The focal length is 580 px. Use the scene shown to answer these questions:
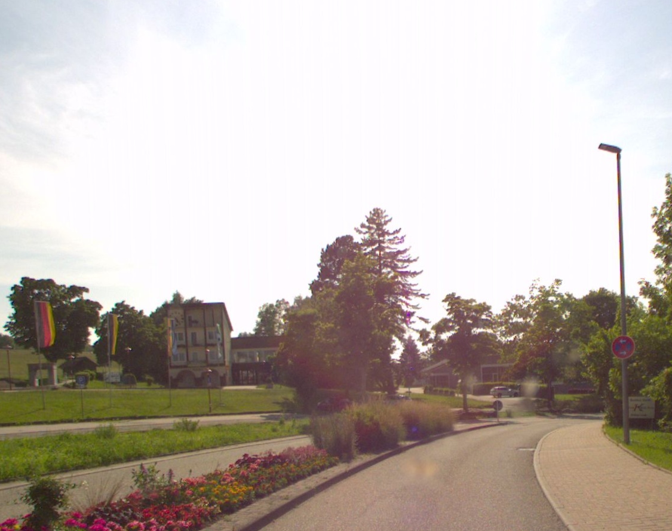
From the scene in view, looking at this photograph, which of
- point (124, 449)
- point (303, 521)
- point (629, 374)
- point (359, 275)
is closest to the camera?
point (303, 521)

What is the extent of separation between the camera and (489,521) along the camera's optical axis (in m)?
6.26

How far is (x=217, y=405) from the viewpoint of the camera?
51.0 metres

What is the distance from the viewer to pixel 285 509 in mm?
7320

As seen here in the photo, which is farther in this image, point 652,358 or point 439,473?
point 652,358

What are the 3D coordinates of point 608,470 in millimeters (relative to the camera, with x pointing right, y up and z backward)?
(4974, -3592, -9547)

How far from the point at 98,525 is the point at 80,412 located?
39433mm

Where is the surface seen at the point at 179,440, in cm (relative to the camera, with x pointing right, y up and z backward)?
(-477, -532, -1791)

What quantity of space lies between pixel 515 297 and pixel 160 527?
70.2 m

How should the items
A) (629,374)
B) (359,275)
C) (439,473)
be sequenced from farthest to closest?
1. (359,275)
2. (629,374)
3. (439,473)

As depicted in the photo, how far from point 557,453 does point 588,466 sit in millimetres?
2981

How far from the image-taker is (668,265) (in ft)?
42.4

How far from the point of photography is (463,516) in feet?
21.6

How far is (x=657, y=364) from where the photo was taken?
66.1 feet

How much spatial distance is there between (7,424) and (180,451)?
78.9ft

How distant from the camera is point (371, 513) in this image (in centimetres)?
712

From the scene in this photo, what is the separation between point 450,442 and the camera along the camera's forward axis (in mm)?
18404

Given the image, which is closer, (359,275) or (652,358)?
(652,358)

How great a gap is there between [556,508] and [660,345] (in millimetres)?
17200

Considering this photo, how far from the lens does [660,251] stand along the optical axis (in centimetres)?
1280

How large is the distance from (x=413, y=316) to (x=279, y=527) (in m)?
62.5

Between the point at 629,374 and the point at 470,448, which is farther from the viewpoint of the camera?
the point at 629,374

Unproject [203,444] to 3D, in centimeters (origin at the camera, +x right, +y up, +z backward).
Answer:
(-394, -533, -1743)
